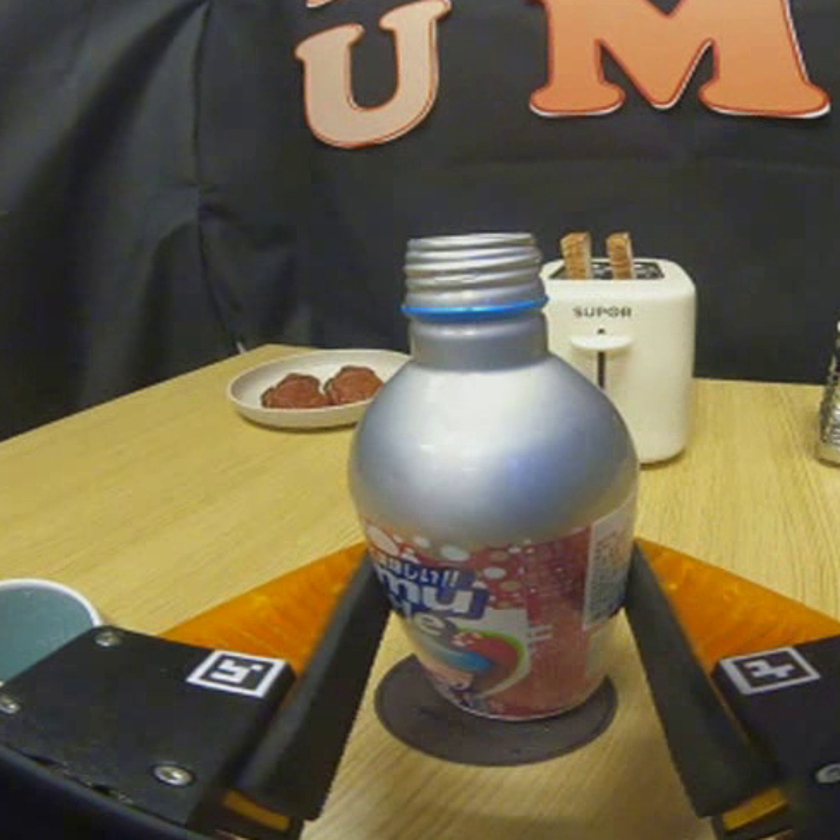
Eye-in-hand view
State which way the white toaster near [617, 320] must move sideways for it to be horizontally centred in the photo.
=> Left
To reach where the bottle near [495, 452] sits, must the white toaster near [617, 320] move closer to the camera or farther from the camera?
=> Closer
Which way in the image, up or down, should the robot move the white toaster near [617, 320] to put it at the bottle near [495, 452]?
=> Down
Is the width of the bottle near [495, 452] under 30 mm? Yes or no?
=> No
